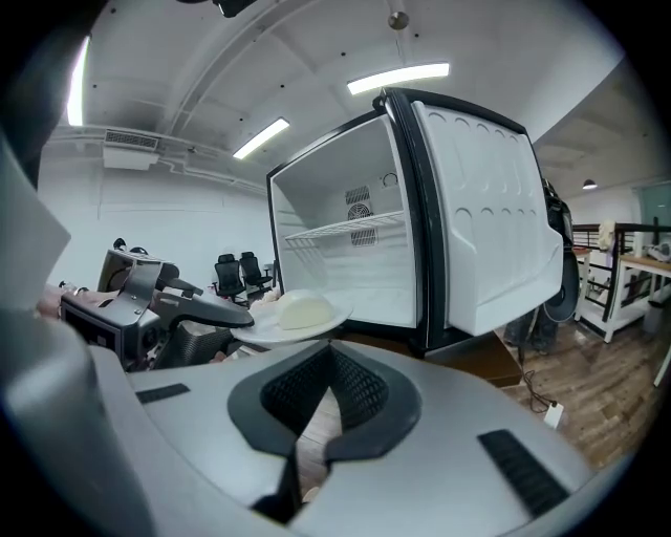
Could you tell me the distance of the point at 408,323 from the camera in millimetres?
283

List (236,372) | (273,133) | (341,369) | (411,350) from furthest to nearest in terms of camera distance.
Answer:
(273,133), (411,350), (341,369), (236,372)

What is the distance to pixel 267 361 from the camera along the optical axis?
0.075 m

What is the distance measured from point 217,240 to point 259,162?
2418 millimetres

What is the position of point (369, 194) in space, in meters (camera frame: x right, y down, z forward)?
(0.114, -0.235, 0.492)

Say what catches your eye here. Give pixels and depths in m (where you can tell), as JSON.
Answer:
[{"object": "plate", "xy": [262, 327], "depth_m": 0.182}, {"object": "fridge door", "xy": [483, 231]}]

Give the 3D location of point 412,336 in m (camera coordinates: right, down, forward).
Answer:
(0.148, 0.134, 0.270)

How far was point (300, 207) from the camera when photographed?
21.26 inches

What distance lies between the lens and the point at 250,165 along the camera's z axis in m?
3.479

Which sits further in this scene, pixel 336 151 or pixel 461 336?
pixel 336 151

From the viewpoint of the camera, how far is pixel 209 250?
294.9 cm

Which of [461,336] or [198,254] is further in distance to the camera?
[198,254]

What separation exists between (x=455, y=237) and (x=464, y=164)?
0.140 metres

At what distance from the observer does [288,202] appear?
1.641 feet

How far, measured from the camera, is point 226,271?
2.942m

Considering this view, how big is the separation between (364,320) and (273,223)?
38.3 cm

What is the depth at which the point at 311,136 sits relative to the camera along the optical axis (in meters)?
3.079

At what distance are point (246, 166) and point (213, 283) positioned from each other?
3.025 m
